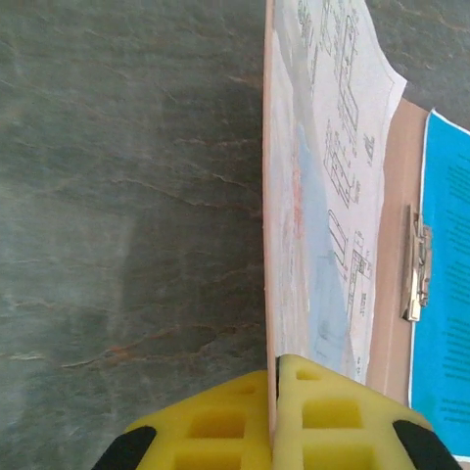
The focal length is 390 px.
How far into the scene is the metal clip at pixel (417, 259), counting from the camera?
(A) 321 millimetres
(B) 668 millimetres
A
